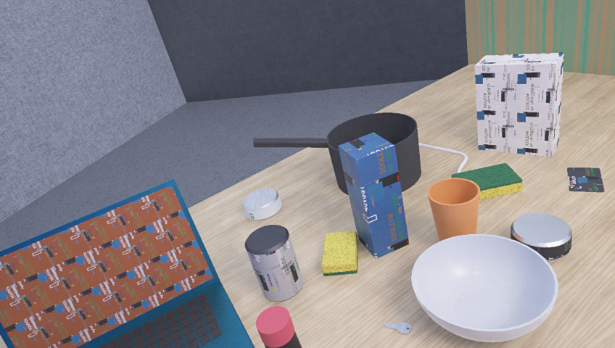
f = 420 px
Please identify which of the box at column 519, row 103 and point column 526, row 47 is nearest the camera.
box at column 519, row 103
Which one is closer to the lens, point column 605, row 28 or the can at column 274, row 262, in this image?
can at column 274, row 262
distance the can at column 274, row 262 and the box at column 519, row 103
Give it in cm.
60.3
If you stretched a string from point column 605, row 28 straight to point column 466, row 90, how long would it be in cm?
37.5
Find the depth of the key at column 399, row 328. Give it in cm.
59.8
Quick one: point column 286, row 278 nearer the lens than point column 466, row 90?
Yes.
